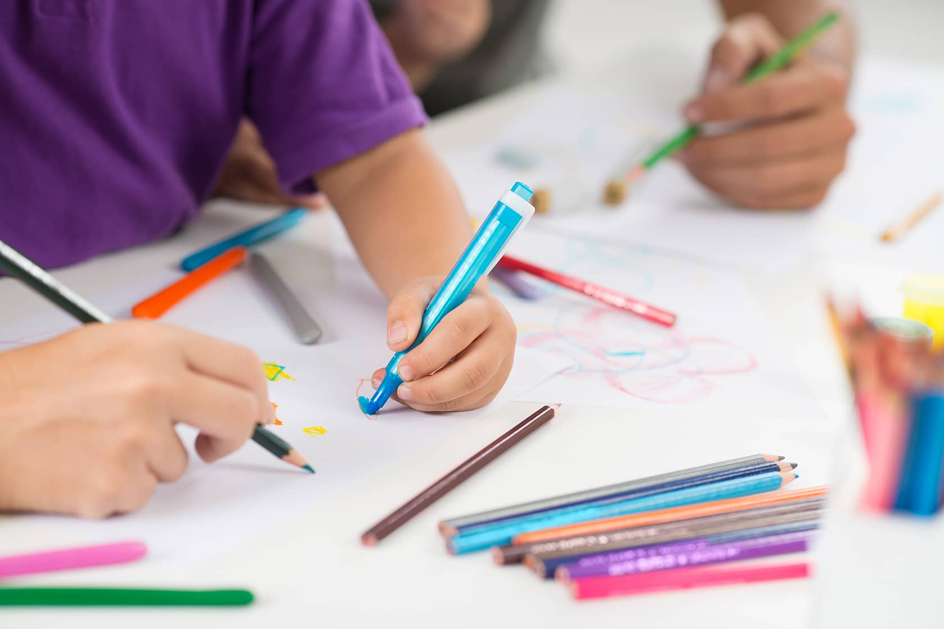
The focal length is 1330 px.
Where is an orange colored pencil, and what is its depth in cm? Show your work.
Position in the image: (667, 514)
Endpoints: (512, 542), (826, 488)
Span in the image = √((826 - 512)² + (542 - 488)²) = 319 px
True span ≈ 13.2 cm
Distance from the camera = focal length × true span / span in the image = 1330 × 13.2 / 319 = 55.0 cm
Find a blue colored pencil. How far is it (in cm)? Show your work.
Position in the image: (616, 508)
Endpoints: (446, 545), (795, 474)
Span in the image = √((795 - 446)² + (545 - 474)²) = 356 px
True span ≈ 14.9 cm
Distance from the camera = focal length × true span / span in the image = 1330 × 14.9 / 356 = 55.7 cm
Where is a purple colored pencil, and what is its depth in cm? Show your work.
Position in the image: (686, 555)
Endpoints: (556, 574), (811, 537)
Span in the image = √((811 - 556)² + (574 - 537)²) = 258 px
True span ≈ 10.3 cm
Distance from the camera = focal length × true span / span in the image = 1330 × 10.3 / 258 = 53.1 cm
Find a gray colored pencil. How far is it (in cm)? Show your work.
Position in the image: (595, 494)
Endpoints: (439, 528), (781, 457)
Span in the image = √((781 - 439)² + (528 - 457)²) = 349 px
True span ≈ 14.8 cm
Distance from the camera = focal length × true span / span in the image = 1330 × 14.8 / 349 = 56.4 cm
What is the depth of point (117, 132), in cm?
79.4
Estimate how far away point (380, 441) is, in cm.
62.0
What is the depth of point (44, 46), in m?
0.738
